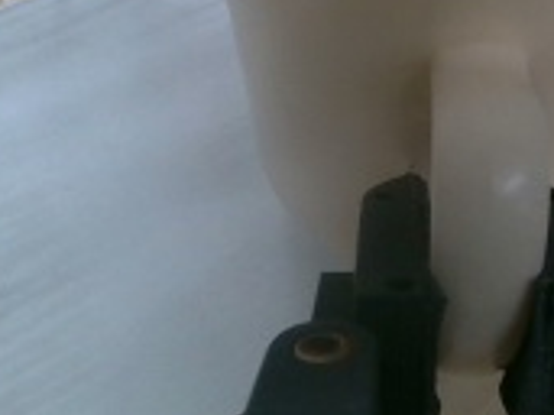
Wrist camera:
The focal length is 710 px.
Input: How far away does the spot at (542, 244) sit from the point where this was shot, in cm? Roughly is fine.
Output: 8 cm
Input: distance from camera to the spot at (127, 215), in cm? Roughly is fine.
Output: 18 cm
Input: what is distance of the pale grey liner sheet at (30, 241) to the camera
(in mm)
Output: 177 mm
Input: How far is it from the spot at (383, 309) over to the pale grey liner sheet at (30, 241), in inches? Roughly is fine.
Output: 5 in
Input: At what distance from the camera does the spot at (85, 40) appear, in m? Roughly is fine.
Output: 0.21 m
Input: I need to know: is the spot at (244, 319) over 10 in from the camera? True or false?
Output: False
